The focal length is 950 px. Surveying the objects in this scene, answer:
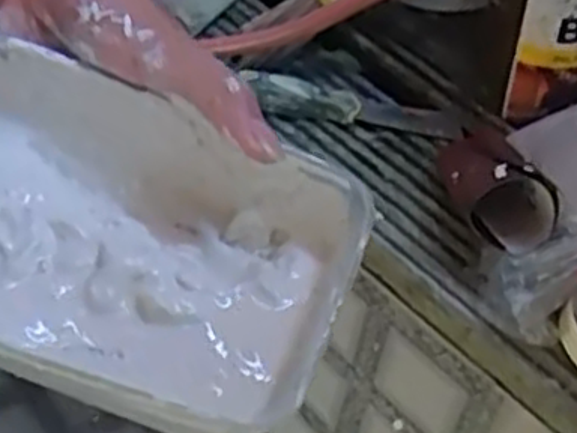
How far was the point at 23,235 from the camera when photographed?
0.34 metres

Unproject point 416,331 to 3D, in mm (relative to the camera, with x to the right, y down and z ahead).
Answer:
(91, 81, 671)

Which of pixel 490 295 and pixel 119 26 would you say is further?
pixel 490 295

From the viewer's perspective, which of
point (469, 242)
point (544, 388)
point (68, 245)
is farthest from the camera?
point (469, 242)

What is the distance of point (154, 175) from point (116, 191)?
17mm

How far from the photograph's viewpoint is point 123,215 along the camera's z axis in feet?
1.18

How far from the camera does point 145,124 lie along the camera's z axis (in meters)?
0.36

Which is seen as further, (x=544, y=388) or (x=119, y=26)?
(x=544, y=388)

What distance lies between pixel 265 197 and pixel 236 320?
5.4 cm

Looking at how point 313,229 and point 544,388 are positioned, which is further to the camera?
point 544,388

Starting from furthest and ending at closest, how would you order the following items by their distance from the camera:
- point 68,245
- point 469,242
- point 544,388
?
point 469,242 → point 544,388 → point 68,245

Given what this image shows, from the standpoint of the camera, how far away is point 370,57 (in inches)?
32.81

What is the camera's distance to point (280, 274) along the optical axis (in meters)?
0.36

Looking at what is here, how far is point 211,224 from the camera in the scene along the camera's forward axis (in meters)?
0.37

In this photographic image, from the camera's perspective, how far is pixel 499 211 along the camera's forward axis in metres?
0.67

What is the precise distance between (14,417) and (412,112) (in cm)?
65.2

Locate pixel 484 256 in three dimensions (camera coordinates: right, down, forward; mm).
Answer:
(137, 28, 670)

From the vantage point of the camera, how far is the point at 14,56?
0.35 meters

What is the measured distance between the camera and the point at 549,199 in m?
0.64

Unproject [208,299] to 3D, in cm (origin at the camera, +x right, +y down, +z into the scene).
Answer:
(-2.9, 3.0, 33.8)

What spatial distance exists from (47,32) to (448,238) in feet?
1.27

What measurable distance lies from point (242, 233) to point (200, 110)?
5.0 centimetres

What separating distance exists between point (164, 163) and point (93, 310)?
0.07 m
